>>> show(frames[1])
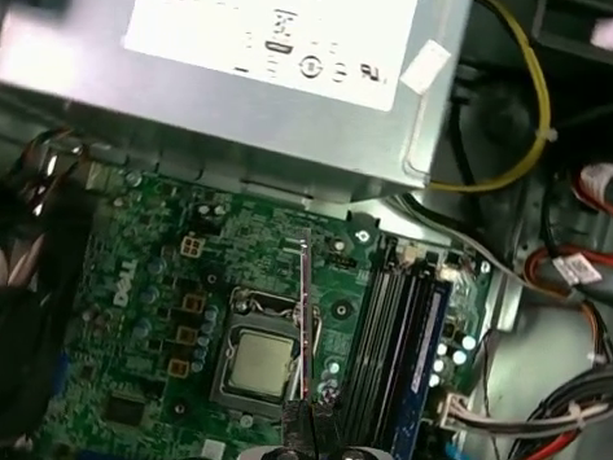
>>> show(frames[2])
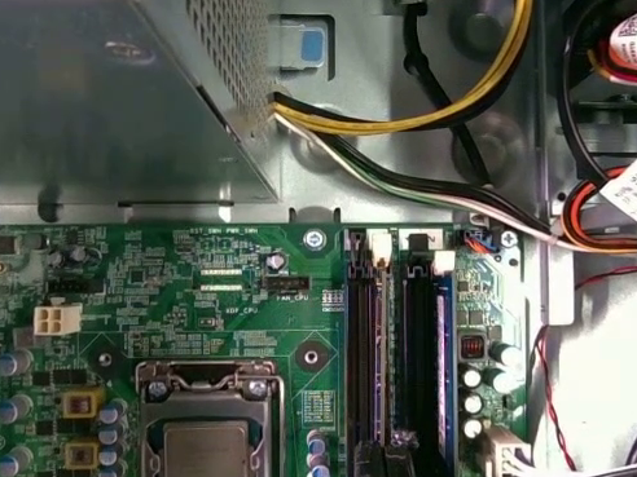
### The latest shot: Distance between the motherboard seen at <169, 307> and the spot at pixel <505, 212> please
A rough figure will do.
About 128 mm, straight-line.

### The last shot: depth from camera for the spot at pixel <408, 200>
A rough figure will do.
Its depth is about 200 mm.

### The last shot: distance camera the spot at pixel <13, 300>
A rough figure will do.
Around 193 mm.

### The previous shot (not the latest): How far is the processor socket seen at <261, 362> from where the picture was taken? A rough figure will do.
285 mm, roughly.

